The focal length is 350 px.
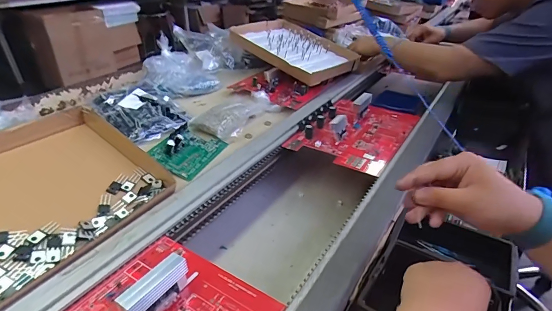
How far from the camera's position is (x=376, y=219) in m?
0.50

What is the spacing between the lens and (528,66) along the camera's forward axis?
0.74m

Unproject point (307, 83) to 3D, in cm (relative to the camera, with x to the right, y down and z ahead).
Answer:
(8.0, -18.3, 88.1)

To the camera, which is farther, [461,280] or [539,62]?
[539,62]

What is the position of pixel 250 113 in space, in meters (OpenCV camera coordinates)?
(-0.058, -0.094, 0.779)

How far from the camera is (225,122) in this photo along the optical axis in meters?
0.72

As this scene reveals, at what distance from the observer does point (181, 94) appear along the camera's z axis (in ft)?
2.77

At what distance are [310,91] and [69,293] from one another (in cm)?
66.3

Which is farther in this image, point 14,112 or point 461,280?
point 14,112

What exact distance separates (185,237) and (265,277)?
5.74 inches

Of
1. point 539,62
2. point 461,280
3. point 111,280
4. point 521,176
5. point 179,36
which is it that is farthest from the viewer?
point 179,36

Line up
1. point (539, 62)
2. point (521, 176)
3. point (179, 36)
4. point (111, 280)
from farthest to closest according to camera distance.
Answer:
point (179, 36) → point (539, 62) → point (521, 176) → point (111, 280)

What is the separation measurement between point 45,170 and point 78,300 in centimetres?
24.2

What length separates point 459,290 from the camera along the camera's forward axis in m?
0.33

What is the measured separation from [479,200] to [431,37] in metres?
0.87

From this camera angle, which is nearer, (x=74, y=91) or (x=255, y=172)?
(x=255, y=172)

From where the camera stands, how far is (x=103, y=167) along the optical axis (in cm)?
59.4

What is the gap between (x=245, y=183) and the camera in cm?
61.4

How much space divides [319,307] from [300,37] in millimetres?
848

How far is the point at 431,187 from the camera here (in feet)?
1.07

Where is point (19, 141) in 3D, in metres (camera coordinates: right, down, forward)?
(-0.396, -0.022, 0.535)

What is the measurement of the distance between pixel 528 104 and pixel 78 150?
3.075ft

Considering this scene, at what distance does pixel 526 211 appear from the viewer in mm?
312
